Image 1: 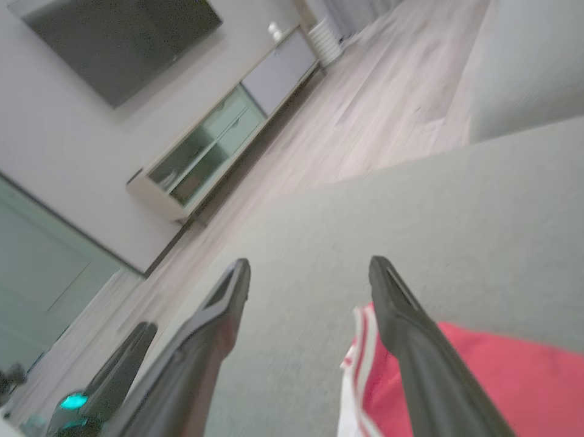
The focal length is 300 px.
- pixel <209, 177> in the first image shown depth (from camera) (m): 2.2
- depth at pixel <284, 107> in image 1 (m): 3.1
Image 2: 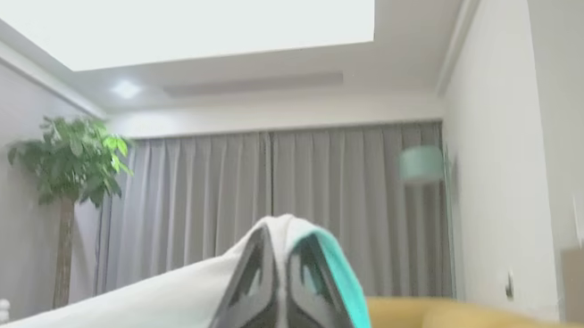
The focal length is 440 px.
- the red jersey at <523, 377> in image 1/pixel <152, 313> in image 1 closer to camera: red jersey at <523, 377> in image 1
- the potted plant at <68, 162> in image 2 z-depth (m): 3.1
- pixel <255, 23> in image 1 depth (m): 2.8
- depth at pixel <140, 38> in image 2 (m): 3.0
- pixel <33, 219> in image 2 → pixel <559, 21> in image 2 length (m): 3.2
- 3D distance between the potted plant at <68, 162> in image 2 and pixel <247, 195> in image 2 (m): 1.4
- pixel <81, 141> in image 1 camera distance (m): 1.9
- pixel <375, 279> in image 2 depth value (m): 3.3
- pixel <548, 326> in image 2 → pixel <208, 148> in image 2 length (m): 3.2
